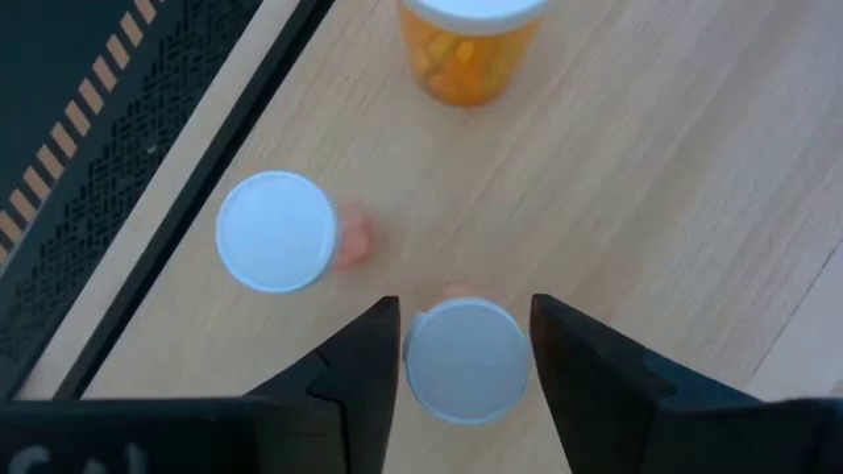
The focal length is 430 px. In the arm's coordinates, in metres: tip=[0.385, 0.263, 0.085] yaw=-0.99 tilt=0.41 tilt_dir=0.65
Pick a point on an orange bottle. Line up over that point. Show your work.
Orange bottle: pixel (466, 34)
Where the gripper would land: (465, 315)
Error right in the picture: about 0.000 m
Error up in the picture: about 0.061 m
Picture right, in the arm's axes = (cos(yaw), sin(yaw)) = (cos(-0.99), sin(-0.99)) = (0.549, -0.836)
Picture up, in the arm's axes = (-sin(yaw), cos(yaw)) = (0.836, 0.549)
Move = error right * picture right + error up * picture up = 0.000 * (0.549, -0.836) + 0.061 * (0.836, 0.549) = (0.051, 0.033) m
New position = tip + move = (0.385, 0.263) + (0.051, 0.033) = (0.436, 0.296) m
Length of the move = sqrt(0.051^2 + 0.033^2) = 0.061 m
Lined up before moving (within 0.02 m)? 0.061 >= 0.02, so no
